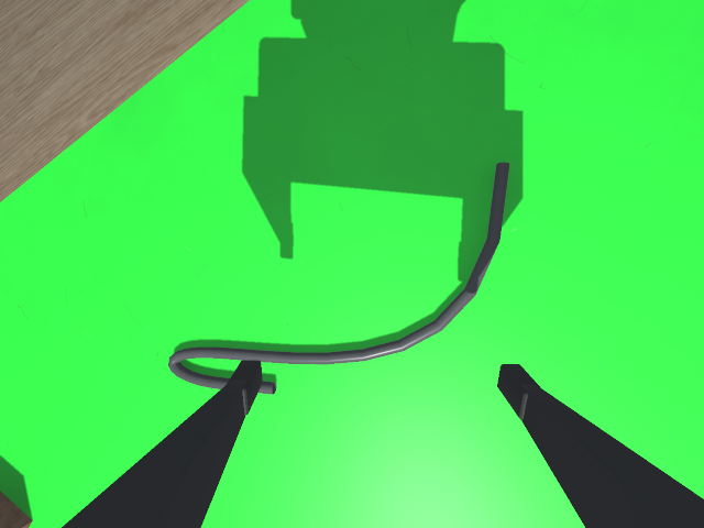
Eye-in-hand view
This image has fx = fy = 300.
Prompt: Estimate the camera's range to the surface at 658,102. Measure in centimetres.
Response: 14.7 centimetres

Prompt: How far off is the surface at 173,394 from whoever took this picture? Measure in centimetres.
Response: 17.7 centimetres

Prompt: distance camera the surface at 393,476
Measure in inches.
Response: 6.2 inches

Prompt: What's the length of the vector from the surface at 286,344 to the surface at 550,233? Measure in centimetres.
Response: 15.2 centimetres

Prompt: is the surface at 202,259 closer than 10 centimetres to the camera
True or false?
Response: false

